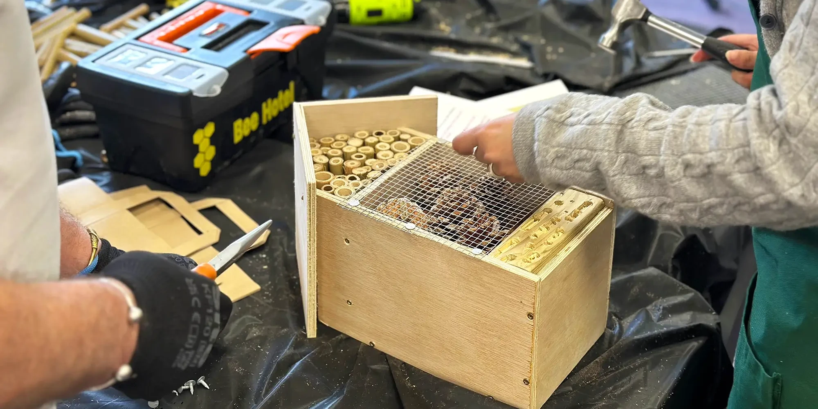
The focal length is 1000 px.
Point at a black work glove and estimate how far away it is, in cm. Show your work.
Pixel: (167, 321)
Edge pixels: (162, 256), (172, 388)
Span in the image = √((172 − 162)² + (388 − 256)²) = 132 px
True span ≈ 11.7 cm
Depth = focal length × true span / span in the image = 1000 × 11.7 / 132 = 88.6 cm
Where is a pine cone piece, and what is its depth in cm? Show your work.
Pixel: (406, 212)
Edge pixels: (381, 203), (436, 222)
Span in the image = √((436 − 381)² + (222 − 203)²) = 58 px
True span ≈ 6.2 cm
Depth = focal length × true span / span in the image = 1000 × 6.2 / 58 = 106.9 cm
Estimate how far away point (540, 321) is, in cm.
98.8
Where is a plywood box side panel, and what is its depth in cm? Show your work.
Pixel: (304, 221)
Edge pixels: (297, 104), (311, 336)
Span in the image = √((311 − 297)² + (336 − 104)²) = 232 px
True span ≈ 26.4 cm
Depth = focal length × true span / span in the image = 1000 × 26.4 / 232 = 113.8 cm
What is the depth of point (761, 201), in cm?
84.7
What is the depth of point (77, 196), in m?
1.34
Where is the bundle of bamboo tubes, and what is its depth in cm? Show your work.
Pixel: (358, 158)
Edge pixels: (315, 171), (425, 137)
Span in the image = √((425 − 315)² + (171 − 137)²) = 115 px
True span ≈ 13.6 cm
Depth = focal length × true span / span in the image = 1000 × 13.6 / 115 = 118.3 cm
